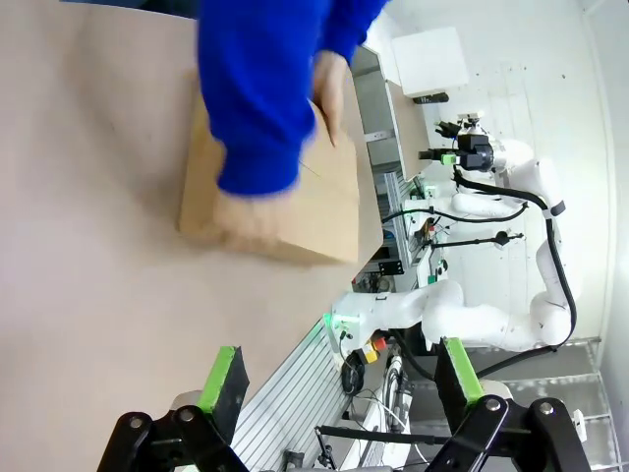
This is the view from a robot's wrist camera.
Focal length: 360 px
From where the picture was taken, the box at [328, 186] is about 0.610m away.
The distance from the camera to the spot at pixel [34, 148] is 0.263m.
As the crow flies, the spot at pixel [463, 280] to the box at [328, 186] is 3.341m.
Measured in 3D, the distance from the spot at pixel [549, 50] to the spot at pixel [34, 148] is 3.530m.
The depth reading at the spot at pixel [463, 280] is 3.531m.
